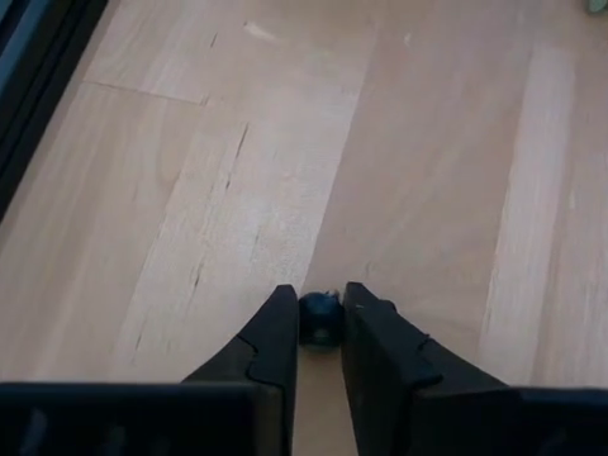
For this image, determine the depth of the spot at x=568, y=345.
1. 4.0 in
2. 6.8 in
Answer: 1. 4.0 in
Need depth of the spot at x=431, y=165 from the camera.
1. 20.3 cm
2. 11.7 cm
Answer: 2. 11.7 cm
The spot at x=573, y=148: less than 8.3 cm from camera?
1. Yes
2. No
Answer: 2. No
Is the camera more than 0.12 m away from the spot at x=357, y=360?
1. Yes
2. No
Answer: 2. No
